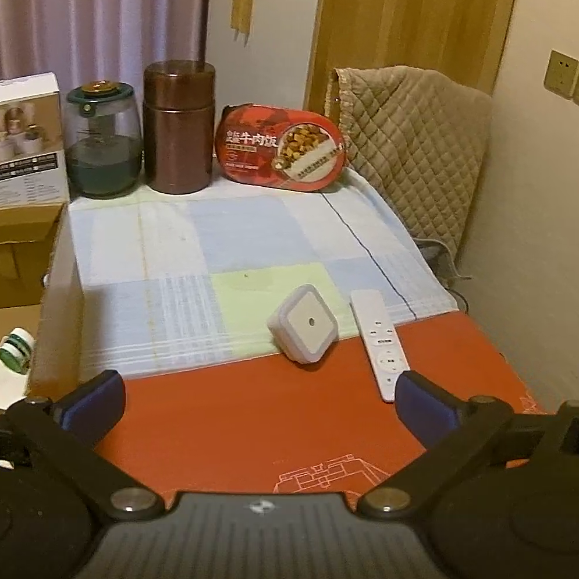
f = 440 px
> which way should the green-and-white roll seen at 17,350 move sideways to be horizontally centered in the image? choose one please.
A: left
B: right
B
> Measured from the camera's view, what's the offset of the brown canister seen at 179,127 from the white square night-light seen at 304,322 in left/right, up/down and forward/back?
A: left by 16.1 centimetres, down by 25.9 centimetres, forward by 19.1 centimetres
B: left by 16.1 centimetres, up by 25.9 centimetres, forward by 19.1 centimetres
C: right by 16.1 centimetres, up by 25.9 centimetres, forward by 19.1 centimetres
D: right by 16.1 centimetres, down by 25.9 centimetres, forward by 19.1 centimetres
B
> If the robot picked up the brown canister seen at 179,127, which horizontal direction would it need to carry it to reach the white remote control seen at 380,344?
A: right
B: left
A
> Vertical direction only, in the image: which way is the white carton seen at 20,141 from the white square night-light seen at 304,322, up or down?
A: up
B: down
A
